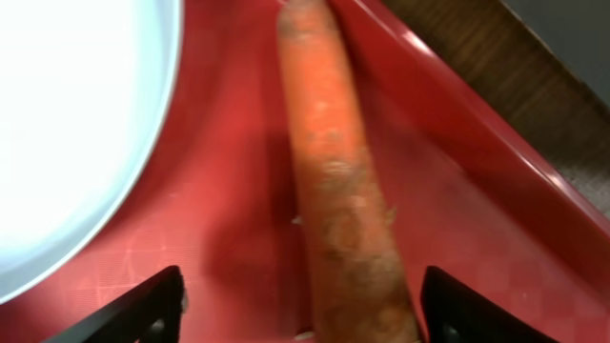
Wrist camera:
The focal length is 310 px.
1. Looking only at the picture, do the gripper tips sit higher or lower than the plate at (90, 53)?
lower
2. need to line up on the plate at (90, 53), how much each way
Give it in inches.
left 3 inches; up 2 inches
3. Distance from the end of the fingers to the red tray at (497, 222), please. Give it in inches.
roughly 3 inches
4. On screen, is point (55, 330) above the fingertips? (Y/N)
N
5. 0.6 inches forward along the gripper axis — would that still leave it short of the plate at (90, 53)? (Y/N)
Y
